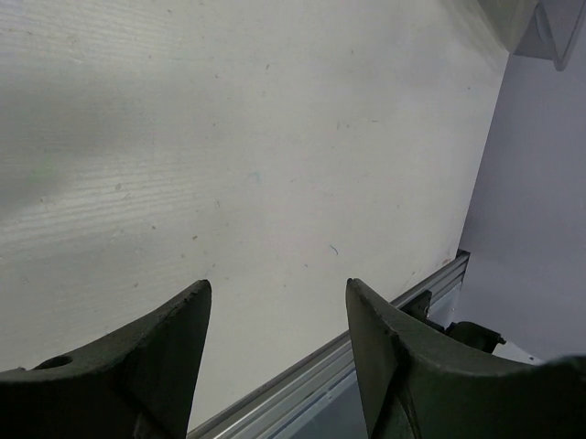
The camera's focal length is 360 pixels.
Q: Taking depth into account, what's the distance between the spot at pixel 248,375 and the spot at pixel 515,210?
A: about 628 mm
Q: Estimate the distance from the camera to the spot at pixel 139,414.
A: about 77 mm
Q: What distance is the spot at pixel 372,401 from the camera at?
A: about 102 mm
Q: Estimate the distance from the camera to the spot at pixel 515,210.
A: about 710 mm
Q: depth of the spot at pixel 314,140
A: about 317 mm
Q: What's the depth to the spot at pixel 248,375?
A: about 353 mm
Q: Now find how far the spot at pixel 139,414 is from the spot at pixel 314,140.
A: about 271 mm
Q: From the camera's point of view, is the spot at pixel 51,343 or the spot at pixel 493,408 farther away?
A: the spot at pixel 51,343
